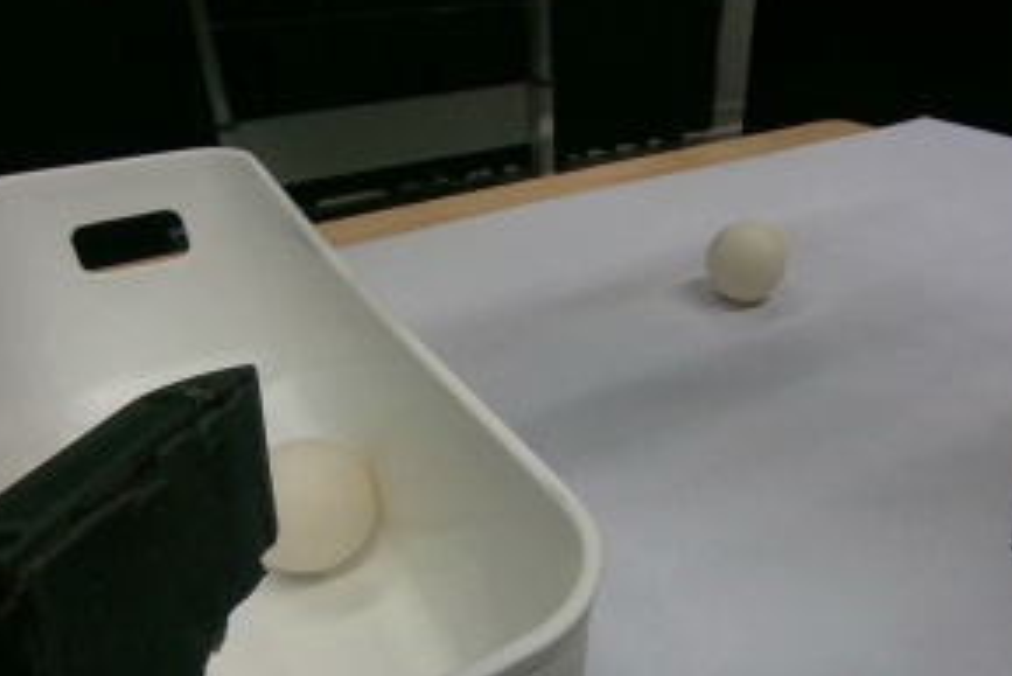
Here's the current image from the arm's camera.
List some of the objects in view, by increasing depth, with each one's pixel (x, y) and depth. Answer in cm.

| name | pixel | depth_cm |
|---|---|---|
| white ball | [327, 502] | 23.5 |
| white ball | [747, 257] | 37.3 |

